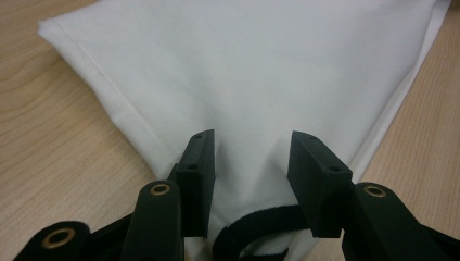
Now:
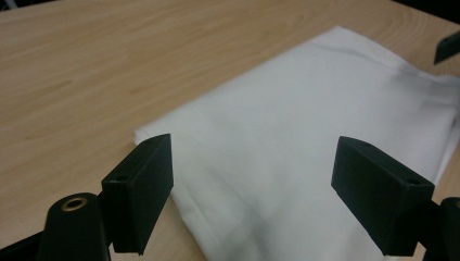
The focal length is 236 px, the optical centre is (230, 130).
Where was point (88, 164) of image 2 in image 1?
out of view
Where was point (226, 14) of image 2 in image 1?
out of view
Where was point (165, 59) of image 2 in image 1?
out of view
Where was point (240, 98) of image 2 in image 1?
out of view
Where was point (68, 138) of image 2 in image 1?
out of view
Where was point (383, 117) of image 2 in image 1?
out of view
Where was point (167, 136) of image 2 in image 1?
on the gripper
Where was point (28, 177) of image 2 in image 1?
out of view
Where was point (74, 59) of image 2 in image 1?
out of view
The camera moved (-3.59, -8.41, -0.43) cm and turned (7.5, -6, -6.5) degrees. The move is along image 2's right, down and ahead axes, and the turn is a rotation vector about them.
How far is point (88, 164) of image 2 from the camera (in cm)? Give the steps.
In image 1: out of view, so can't triangulate
Estimated depth: about 17.9 cm
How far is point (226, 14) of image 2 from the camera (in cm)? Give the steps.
In image 1: out of view, so can't triangulate
Estimated depth: about 36.3 cm
